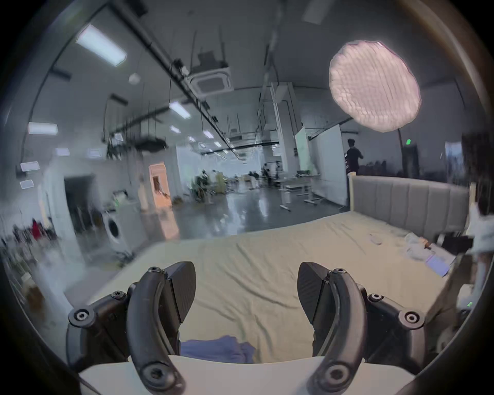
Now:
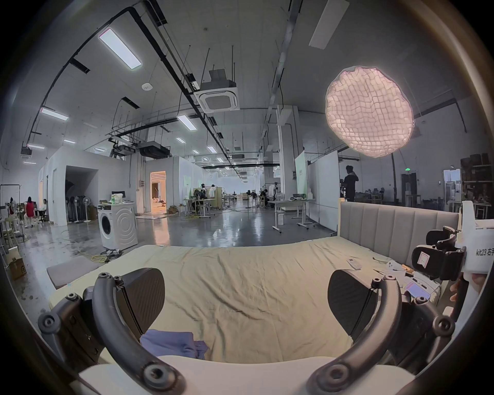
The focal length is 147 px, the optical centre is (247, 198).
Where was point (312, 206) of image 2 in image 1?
[317, 181]
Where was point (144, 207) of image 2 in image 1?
[148, 203]
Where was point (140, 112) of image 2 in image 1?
[130, 108]
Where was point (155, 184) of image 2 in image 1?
[155, 178]
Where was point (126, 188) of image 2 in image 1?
[127, 188]
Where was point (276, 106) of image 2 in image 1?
[270, 83]
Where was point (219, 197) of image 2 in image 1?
[221, 181]
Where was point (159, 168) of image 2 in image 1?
[157, 160]
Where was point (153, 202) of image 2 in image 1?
[156, 196]
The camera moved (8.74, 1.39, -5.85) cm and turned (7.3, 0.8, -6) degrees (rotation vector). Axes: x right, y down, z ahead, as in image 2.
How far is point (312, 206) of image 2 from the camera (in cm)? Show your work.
Same point in image 1: (317, 181)
Lens distortion: too large to triangulate
Depth ≈ 417.6 cm
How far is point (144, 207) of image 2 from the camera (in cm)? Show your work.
Same point in image 1: (148, 203)
Lens distortion: too large to triangulate
Depth ≈ 668.6 cm
